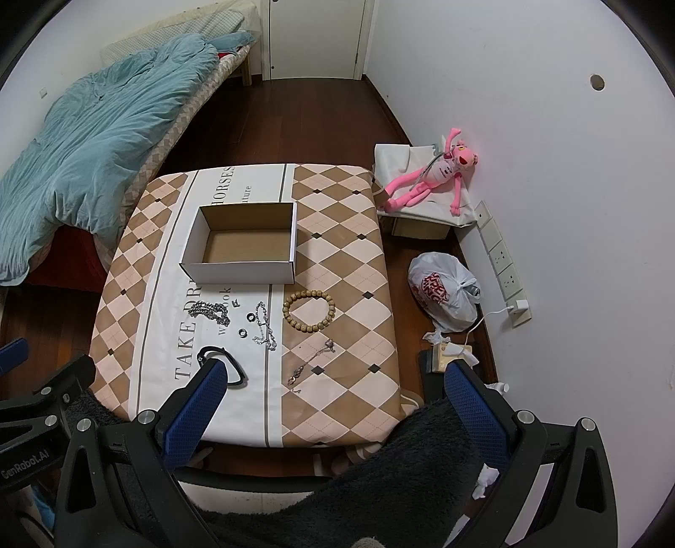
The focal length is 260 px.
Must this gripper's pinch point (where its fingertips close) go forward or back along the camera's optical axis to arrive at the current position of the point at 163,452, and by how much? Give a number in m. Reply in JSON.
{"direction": "back", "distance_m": 0.075}

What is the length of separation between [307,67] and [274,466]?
9.236ft

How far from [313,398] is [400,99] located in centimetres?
168.9

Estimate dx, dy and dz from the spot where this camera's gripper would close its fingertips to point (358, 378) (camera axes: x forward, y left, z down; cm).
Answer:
(24.1, -3.4, 9.9)

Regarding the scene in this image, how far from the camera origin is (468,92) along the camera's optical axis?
68.5 centimetres

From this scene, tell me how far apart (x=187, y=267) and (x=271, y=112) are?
5.428ft

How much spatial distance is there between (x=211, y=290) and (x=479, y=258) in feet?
2.831

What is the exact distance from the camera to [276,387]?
35.3 centimetres

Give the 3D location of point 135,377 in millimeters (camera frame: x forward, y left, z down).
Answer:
(324, 338, 153)

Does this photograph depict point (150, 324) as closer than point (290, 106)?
Yes

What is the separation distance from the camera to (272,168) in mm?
557

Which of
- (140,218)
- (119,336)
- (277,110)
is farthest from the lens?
(277,110)

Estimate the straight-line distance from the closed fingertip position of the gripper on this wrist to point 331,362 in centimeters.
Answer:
26.0

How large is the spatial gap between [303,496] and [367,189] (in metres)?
0.599

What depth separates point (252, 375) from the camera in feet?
1.174

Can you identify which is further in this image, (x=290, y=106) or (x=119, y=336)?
(x=290, y=106)

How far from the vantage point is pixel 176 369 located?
34.4 centimetres

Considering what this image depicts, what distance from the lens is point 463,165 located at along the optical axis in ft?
2.475

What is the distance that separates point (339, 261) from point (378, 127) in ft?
4.870

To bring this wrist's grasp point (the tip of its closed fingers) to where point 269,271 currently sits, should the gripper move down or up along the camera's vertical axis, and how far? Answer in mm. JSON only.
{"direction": "up", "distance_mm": 61}

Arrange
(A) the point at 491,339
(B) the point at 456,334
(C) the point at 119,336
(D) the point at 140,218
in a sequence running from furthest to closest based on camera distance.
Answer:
1. (B) the point at 456,334
2. (A) the point at 491,339
3. (D) the point at 140,218
4. (C) the point at 119,336

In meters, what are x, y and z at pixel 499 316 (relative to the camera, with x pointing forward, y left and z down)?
(0.746, -0.551, 0.098)

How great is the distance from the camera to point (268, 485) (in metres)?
0.311

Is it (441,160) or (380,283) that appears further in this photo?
(441,160)

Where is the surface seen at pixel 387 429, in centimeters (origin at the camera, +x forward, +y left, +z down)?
(34.0, -7.7, 21.1)

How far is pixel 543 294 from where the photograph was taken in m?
0.550

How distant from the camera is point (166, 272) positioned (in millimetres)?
415
